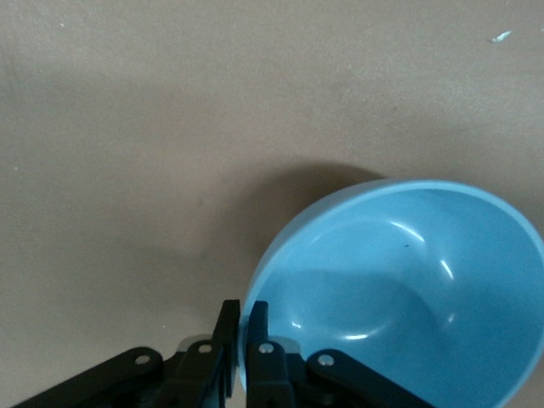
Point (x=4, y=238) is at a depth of 17.2 centimeters.
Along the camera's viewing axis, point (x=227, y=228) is 18.2 centimeters out.
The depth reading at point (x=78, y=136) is 16.3 centimeters.
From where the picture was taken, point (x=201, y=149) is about 17.0 centimeters away.
